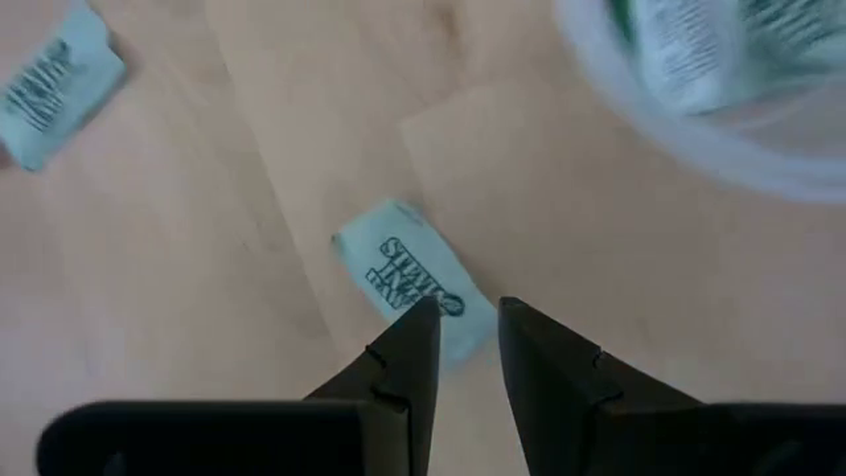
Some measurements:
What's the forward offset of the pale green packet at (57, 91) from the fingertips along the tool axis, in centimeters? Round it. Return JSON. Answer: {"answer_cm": 7}
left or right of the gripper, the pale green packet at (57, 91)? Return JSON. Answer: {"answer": "left"}
